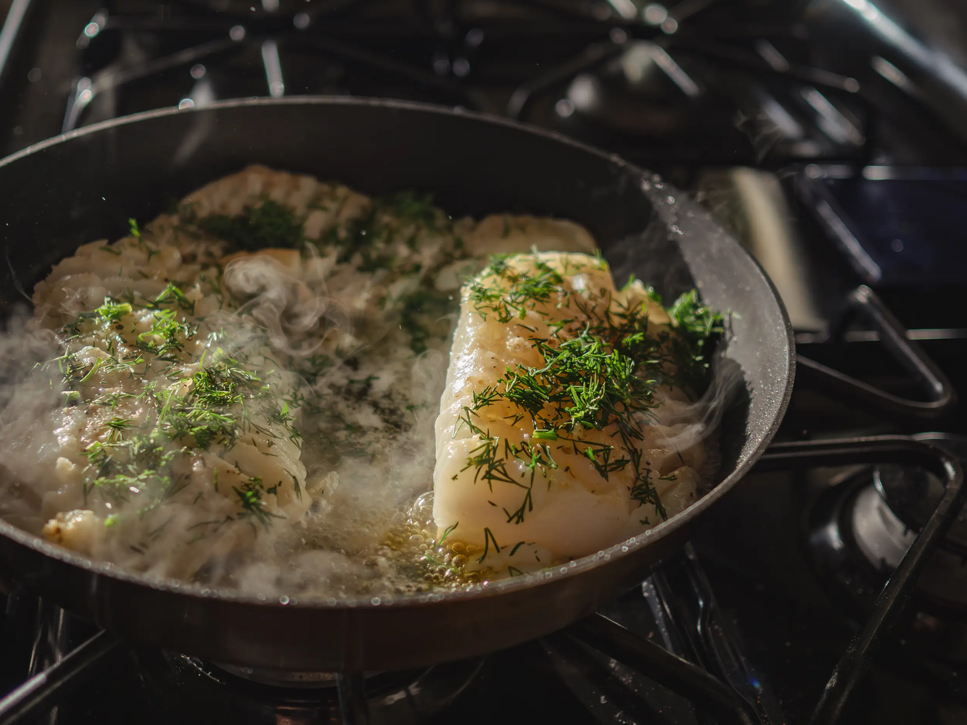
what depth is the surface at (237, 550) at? 0.360 m.
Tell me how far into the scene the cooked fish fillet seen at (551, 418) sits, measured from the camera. 0.399 m.
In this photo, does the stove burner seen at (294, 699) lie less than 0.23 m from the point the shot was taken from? No.
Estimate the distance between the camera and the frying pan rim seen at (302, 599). 0.296 m.
